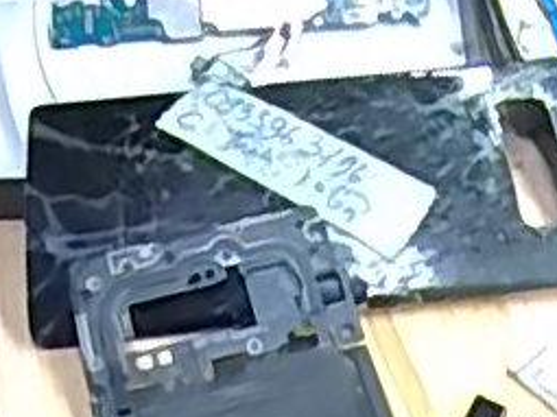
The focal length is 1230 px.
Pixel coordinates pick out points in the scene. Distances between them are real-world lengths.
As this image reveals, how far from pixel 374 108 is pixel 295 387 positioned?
0.083 metres

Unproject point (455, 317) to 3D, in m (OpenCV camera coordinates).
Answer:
(0.044, 0.027, 0.308)

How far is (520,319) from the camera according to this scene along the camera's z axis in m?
0.306

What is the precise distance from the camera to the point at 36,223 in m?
0.325

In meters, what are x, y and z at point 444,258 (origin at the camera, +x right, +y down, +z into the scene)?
(0.042, 0.013, 0.310)

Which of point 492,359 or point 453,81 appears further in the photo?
point 453,81

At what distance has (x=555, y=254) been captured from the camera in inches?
12.25

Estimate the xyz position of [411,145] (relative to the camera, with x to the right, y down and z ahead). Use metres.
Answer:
(0.036, -0.017, 0.326)

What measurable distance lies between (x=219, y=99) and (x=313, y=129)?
29mm

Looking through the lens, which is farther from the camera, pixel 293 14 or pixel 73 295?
pixel 293 14

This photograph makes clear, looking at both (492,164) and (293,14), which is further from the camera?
(293,14)

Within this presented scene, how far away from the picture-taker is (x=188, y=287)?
0.309 metres

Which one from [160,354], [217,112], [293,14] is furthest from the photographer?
[293,14]

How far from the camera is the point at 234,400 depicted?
29.4cm

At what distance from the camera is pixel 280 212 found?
12.43 inches

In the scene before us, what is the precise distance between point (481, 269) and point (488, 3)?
0.341 ft

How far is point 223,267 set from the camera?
309mm

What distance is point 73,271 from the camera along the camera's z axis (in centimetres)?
31.2

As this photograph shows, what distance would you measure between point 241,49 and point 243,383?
120 mm

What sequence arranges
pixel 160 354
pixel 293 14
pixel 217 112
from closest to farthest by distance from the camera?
1. pixel 160 354
2. pixel 217 112
3. pixel 293 14

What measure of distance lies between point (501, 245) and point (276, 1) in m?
0.116

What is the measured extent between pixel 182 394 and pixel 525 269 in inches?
3.57

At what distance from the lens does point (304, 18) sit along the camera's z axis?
0.381m
